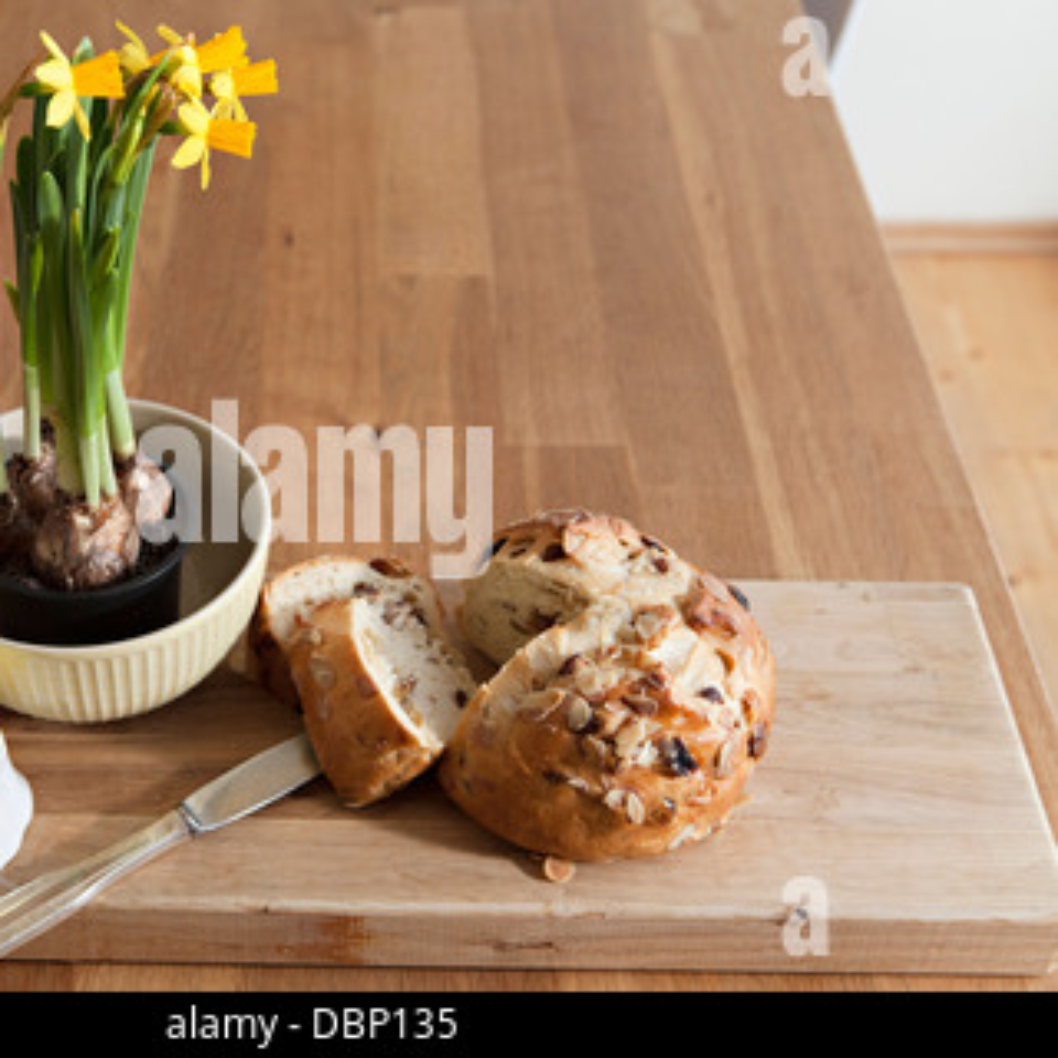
### delta depth the point at (x=447, y=457) vs the sliced bread piece @ (x=375, y=692) in inches? No need to be exact. Answer in a sentence.
Seen from the camera, the point at (x=447, y=457) lies further off than the sliced bread piece @ (x=375, y=692) by about 8 in.

### Distance, the bread loaf @ (x=606, y=692) to the white ceramic pot @ (x=117, y=662) in inches? No need to be exact. Answer in a sentence.
The distance of the bread loaf @ (x=606, y=692) from the white ceramic pot @ (x=117, y=662) is about 7 in.

### Find the distance between the knife and the camera. Answer in inches. No need to be exact. Tell me briefly.
The knife appears at a camera distance of 34 in.

### What's the distance from my viewpoint to the black plastic plant pot @ (x=84, y=603) in inches? No need to be exact. Answer in a sentence.
The black plastic plant pot @ (x=84, y=603) is at a depth of 34 in.

### what depth is the bread loaf @ (x=606, y=692) at
Answer in inches. No need to be exact. Answer in a sentence.
The z-distance from the camera to the bread loaf @ (x=606, y=692) is 34 in.

### Can you tell me which is farther away, the white ceramic pot @ (x=117, y=662) or the point at (x=606, y=464)? Answer in a sentence.
Of the white ceramic pot @ (x=117, y=662) and the point at (x=606, y=464), the one farther from the camera is the point at (x=606, y=464).

### What's the length of the vector from the sliced bread piece @ (x=375, y=692) to the knife @ (x=130, y=854) in inches? No need to be exact. Answer in a sentence.
The direct distance between the sliced bread piece @ (x=375, y=692) and the knife @ (x=130, y=854) works out to 4 in.

### What depth does the camera see the point at (x=262, y=702) at in inches? No need to be exact. Answer in a sentence.
The distance from the camera to the point at (x=262, y=702) is 37 in.

